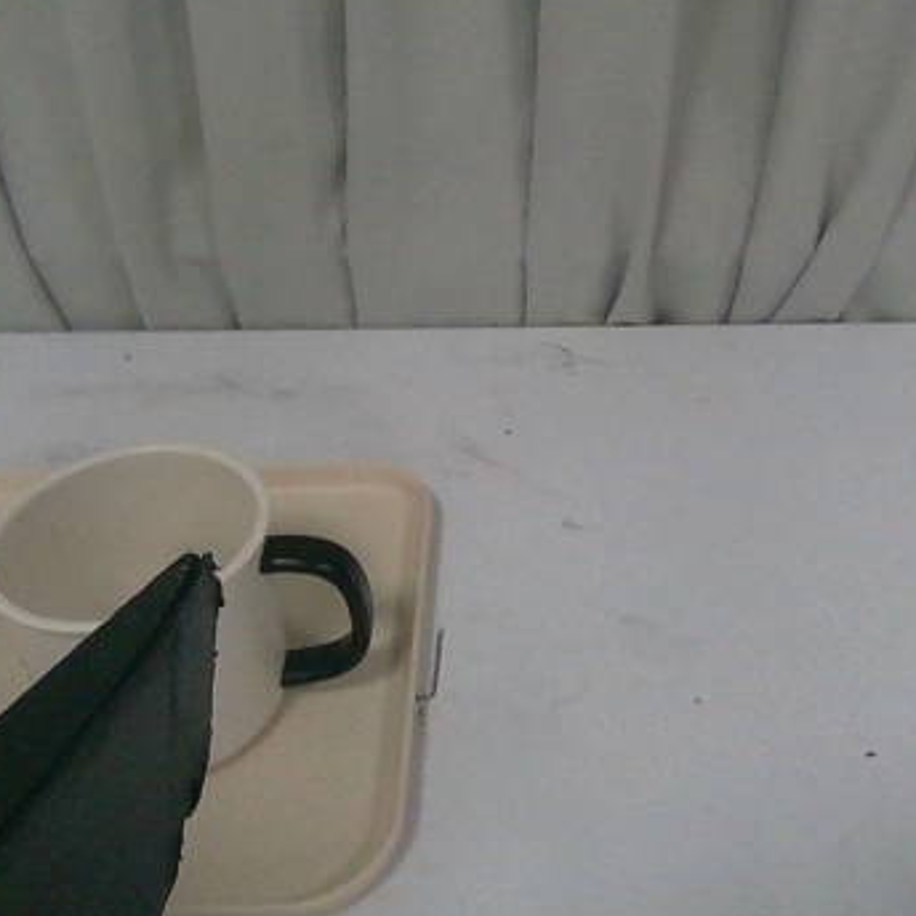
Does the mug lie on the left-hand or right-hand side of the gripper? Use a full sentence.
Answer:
Horizontally, the mug is offset from the gripper to the left.
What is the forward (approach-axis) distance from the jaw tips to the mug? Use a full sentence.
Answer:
Only counting the approach direction, the mug is forward of the fingertip plane by 21.9 centimeters.
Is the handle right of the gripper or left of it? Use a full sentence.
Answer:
Compared with the jaws, the handle is off to the left.
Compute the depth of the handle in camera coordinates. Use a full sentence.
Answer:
In camera coordinates, the handle has a depth of 36.0 centimeters.
